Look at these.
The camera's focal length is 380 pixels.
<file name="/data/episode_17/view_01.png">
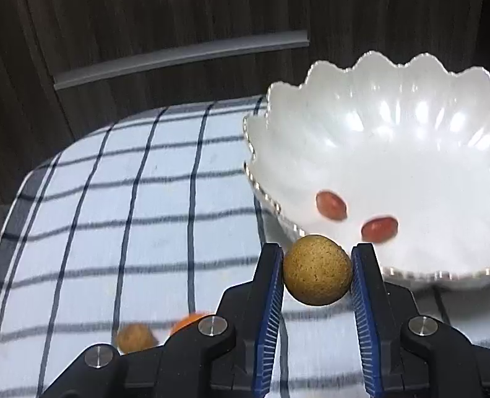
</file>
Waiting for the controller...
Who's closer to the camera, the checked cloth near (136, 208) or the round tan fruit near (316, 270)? the round tan fruit
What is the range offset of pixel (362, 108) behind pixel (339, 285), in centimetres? 27.1cm
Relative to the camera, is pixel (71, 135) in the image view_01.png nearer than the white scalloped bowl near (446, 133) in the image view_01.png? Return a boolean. false
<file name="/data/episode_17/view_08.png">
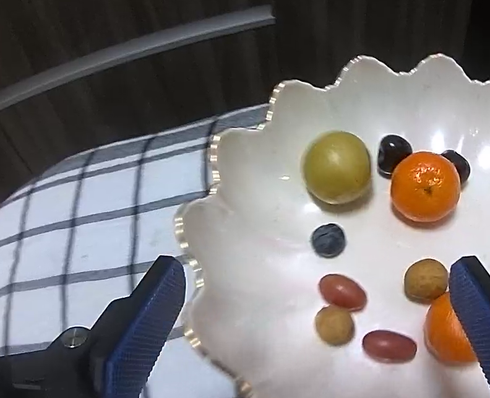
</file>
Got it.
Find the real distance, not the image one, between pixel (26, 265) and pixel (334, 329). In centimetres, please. 25.4cm
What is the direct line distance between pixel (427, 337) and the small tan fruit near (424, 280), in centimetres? 3.4cm
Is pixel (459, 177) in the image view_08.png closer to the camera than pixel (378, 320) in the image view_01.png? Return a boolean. false
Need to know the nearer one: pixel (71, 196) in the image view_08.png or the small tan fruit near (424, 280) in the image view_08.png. the small tan fruit near (424, 280) in the image view_08.png
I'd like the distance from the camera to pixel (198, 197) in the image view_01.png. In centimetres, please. 35.8cm
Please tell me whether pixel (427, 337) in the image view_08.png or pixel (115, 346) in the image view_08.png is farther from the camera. pixel (427, 337) in the image view_08.png
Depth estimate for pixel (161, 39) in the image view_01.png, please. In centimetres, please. 73.0cm
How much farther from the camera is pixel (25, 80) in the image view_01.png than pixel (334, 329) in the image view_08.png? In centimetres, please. 55.6cm
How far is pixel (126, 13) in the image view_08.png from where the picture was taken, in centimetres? 56.0cm
